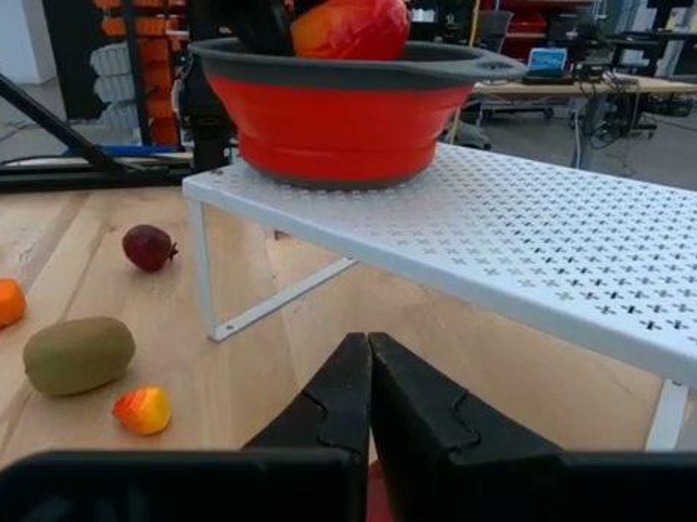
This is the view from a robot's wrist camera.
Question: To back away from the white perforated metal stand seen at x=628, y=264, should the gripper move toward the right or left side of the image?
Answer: left

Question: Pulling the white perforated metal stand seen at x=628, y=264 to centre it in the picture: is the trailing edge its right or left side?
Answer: right

